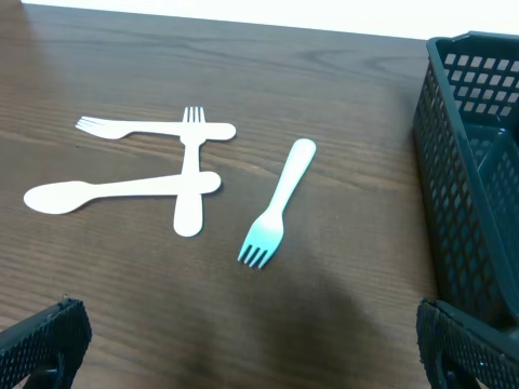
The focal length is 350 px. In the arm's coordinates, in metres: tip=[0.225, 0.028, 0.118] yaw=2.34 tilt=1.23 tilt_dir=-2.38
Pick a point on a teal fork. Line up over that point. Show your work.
Teal fork: pixel (273, 211)
Where the gripper would land: below the image
Error right in the image ≈ 0.023 m
Error up in the image ≈ 0.147 m
Image right, in the arm's axes = (cos(yaw), sin(yaw)) = (cos(2.34), sin(2.34)) = (-0.696, 0.718)
Image up, in the arm's axes = (-sin(yaw), cos(yaw)) = (-0.718, -0.696)
Move = error right * image right + error up * image up = 0.023 * (-0.696, 0.718) + 0.147 * (-0.718, -0.696) = (-0.122, -0.086) m
Goal = tip + move = (0.225, 0.028) + (-0.122, -0.086) = (0.103, -0.058) m
Length of the move = sqrt((-0.122)^2 + (-0.086)^2) = 0.149 m
Already lined up (within 0.02 m)? 0.149 >= 0.02, so no
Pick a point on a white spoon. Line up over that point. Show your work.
White spoon: pixel (63, 199)
Where the gripper would land: below the image
Error right in the image ≈ -0.149 m
Error up in the image ≈ 0.154 m
Image right, in the arm's axes = (cos(yaw), sin(yaw)) = (cos(2.34), sin(2.34)) = (-0.696, 0.718)
Image up, in the arm's axes = (-sin(yaw), cos(yaw)) = (-0.718, -0.696)
Move = error right * image right + error up * image up = -0.149 * (-0.696, 0.718) + 0.154 * (-0.718, -0.696) = (-0.007, -0.214) m
Goal = tip + move = (0.225, 0.028) + (-0.007, -0.214) = (0.218, -0.186) m
Length of the move = sqrt((-0.007)^2 + (-0.214)^2) = 0.214 m
Already lined up (within 0.02 m)? 0.214 >= 0.02, so no
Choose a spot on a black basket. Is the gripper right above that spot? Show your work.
Black basket: pixel (506, 195)
Where the gripper would land: below the image
Error right in the image ≈ 0.229 m
Error up in the image ≈ 0.171 m
Image right, in the arm's axes = (cos(yaw), sin(yaw)) = (cos(2.34), sin(2.34)) = (-0.696, 0.718)
Image up, in the arm's axes = (-sin(yaw), cos(yaw)) = (-0.718, -0.696)
Move = error right * image right + error up * image up = 0.229 * (-0.696, 0.718) + 0.171 * (-0.718, -0.696) = (-0.282, 0.045) m
Goal = tip + move = (0.225, 0.028) + (-0.282, 0.045) = (-0.057, 0.073) m
Length of the move = sqrt((-0.282)^2 + 0.045^2) = 0.286 m
Lined up (within 0.02 m)? 0.286 >= 0.02, so no
